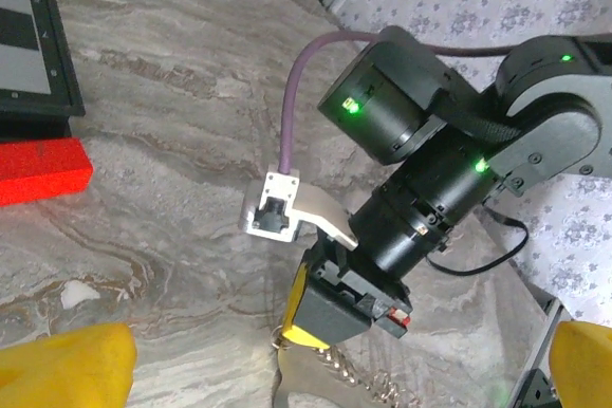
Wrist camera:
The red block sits 262 mm from the gripper's fingertips.
